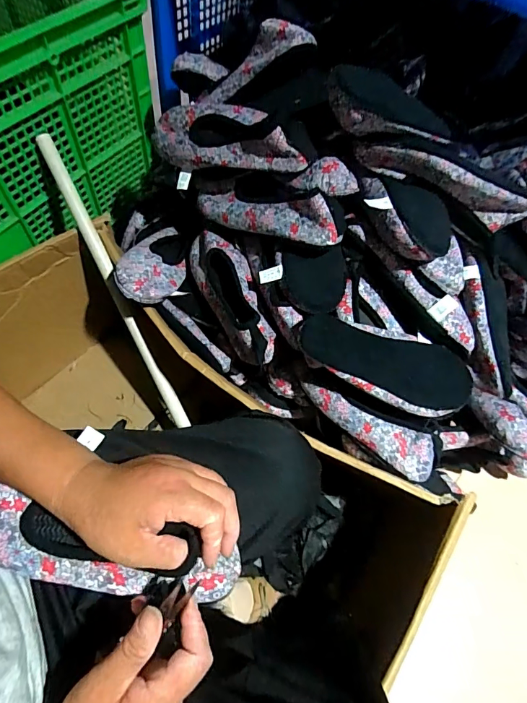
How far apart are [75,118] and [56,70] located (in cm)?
8.1

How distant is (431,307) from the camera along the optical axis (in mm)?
567

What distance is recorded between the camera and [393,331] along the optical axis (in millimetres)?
597

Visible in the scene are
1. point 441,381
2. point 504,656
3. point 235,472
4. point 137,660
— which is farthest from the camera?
point 504,656

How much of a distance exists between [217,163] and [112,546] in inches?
19.42

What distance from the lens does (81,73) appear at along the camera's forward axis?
63.3cm

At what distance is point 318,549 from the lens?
0.686m

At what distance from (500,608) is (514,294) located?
572 mm

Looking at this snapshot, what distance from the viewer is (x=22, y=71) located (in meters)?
0.556

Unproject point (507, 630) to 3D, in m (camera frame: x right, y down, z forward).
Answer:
(0.429, 0.494, 0.744)

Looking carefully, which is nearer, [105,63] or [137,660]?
[137,660]

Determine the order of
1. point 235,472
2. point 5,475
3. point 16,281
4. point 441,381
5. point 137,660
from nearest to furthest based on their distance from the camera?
point 137,660 < point 5,475 < point 235,472 < point 441,381 < point 16,281

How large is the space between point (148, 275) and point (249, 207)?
182 mm

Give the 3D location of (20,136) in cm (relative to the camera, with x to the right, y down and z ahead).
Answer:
(-37.9, -33.2, 60.8)

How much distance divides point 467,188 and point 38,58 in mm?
627

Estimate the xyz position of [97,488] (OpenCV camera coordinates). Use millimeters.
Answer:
(-124, 102, 296)

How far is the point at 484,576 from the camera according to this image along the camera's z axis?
0.785 m

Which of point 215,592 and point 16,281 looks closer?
point 215,592

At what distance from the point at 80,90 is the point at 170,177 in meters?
0.193

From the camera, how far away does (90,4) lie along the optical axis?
600 millimetres

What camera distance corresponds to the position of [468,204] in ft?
1.911

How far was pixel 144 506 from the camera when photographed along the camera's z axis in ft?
0.942

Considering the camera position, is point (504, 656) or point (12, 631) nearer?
point (12, 631)
